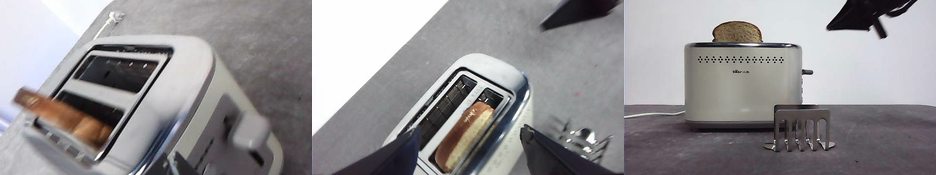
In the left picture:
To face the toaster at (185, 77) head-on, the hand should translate 10 mm to the right and 9 mm up.
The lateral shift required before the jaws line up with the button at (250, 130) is 58 mm to the right.
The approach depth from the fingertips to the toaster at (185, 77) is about 111 mm.
